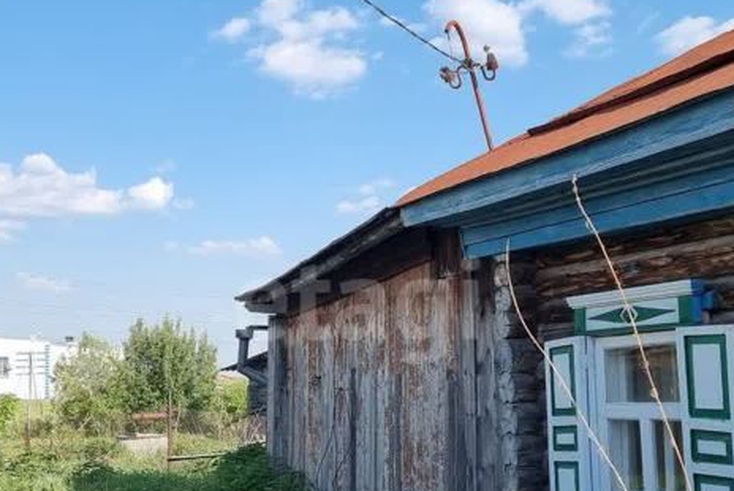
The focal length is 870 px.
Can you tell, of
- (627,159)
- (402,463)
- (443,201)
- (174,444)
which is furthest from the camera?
(174,444)

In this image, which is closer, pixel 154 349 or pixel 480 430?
pixel 480 430

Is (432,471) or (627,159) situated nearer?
(627,159)

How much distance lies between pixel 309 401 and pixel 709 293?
18.2 feet

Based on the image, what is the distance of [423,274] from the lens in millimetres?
7643

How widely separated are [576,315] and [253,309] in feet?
18.3

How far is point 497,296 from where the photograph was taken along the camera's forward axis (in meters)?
6.58

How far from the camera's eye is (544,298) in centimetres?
631

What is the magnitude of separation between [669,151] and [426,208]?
2290mm

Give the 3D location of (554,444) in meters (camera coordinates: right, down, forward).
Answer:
(1.28, 1.36, 5.90)

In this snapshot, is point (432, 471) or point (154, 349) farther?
point (154, 349)

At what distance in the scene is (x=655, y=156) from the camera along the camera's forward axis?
16.0ft

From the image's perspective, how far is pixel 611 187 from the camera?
538cm

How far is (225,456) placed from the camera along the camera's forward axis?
36.5 ft

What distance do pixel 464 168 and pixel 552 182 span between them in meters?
1.83

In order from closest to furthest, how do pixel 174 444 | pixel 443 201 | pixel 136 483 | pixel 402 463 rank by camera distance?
pixel 443 201 < pixel 402 463 < pixel 136 483 < pixel 174 444

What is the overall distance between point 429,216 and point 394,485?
2.67 metres

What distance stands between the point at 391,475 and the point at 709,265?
3886 millimetres

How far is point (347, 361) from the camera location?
889 cm

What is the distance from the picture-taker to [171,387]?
2683 centimetres

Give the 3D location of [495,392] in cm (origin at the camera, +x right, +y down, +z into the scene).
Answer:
(97, 111, 655)

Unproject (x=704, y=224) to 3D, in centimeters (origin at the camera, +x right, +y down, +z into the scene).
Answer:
(197, -12, 513)

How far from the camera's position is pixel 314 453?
947 cm
